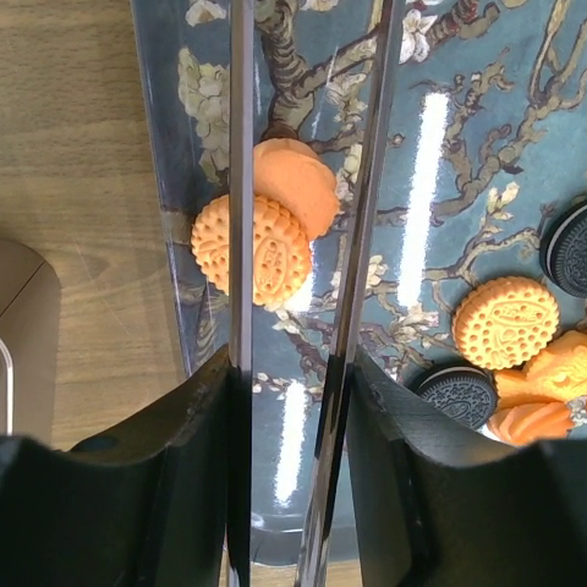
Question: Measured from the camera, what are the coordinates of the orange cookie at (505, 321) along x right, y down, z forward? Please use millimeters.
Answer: (95, 11, 216)

